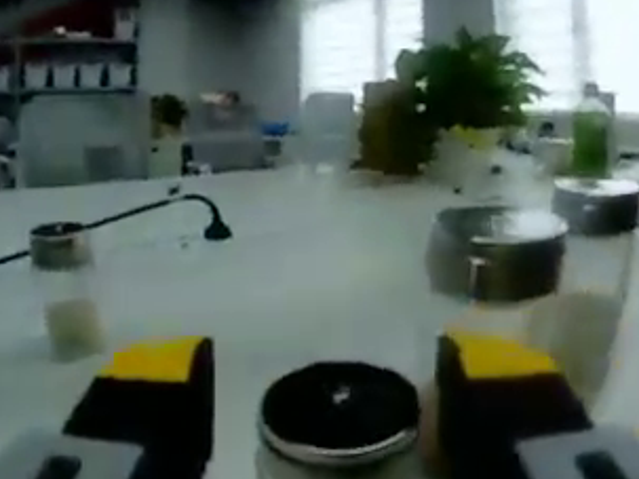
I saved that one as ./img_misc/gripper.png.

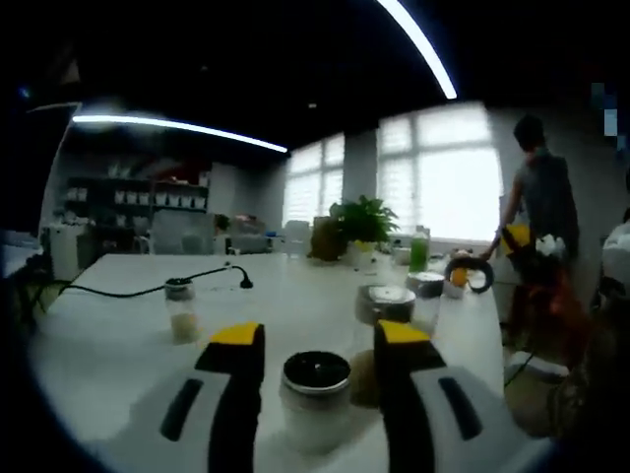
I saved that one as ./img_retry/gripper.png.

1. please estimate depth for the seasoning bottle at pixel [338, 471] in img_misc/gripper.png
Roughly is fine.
10 cm
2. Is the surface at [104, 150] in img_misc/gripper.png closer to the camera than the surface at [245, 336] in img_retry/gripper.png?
no
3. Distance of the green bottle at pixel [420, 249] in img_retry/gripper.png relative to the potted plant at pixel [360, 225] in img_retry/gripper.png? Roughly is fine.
40 cm
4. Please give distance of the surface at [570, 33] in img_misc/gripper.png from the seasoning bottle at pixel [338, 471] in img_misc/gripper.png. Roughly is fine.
273 cm
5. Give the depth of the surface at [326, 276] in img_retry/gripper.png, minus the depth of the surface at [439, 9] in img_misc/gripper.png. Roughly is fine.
-202 cm
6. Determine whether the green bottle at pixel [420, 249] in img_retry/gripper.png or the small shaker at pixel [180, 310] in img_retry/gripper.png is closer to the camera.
the small shaker
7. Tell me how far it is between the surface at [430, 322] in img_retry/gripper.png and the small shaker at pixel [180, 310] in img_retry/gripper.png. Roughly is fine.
33 cm
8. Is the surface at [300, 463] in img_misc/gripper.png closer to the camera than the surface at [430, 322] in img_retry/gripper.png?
yes
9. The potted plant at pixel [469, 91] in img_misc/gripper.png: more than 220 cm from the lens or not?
no
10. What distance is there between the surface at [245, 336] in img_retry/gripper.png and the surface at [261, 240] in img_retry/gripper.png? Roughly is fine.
243 cm
